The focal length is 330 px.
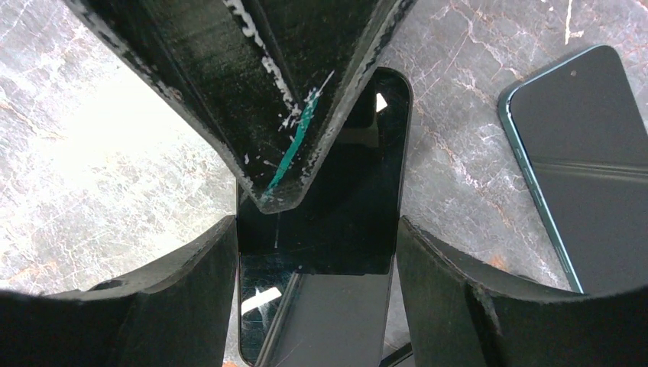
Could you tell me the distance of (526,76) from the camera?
0.185 metres

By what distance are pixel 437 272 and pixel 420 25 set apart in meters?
0.139

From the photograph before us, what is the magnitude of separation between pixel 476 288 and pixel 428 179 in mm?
118

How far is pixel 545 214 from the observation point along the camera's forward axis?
0.186 m

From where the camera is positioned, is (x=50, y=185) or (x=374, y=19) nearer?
(x=374, y=19)

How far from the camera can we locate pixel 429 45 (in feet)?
0.583

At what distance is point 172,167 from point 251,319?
86mm

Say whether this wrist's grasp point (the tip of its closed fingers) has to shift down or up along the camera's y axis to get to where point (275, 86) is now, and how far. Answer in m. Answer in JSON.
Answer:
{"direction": "up", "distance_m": 0.039}

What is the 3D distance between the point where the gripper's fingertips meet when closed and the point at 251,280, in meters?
0.041

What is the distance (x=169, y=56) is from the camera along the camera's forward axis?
0.219 ft

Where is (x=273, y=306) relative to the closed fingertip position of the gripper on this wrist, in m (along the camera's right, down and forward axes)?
(-0.021, 0.040, 0.003)

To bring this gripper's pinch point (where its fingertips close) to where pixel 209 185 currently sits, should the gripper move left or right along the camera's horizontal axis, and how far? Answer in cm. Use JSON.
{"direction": "left", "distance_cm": 5.7}

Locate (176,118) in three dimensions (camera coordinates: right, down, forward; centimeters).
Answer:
(-7.4, -3.3, 16.7)

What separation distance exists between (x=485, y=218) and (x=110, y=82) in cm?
21.3

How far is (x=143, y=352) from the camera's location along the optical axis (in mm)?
66

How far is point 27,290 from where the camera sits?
0.167 m

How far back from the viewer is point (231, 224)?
129 mm

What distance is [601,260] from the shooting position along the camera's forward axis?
0.624ft

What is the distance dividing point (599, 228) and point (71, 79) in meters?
0.295

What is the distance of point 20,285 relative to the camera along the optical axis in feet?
0.547

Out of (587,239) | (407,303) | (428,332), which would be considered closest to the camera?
(428,332)

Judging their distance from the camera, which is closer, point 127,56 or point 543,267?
point 127,56

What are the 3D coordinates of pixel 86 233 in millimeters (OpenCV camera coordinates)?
(-121, 25, 168)

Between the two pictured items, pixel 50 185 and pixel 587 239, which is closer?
pixel 50 185

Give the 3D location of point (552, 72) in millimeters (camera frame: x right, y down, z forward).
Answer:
(123, -60, 175)

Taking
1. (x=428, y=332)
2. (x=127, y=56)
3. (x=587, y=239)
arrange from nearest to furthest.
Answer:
(x=127, y=56)
(x=428, y=332)
(x=587, y=239)

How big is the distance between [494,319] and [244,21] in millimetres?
75
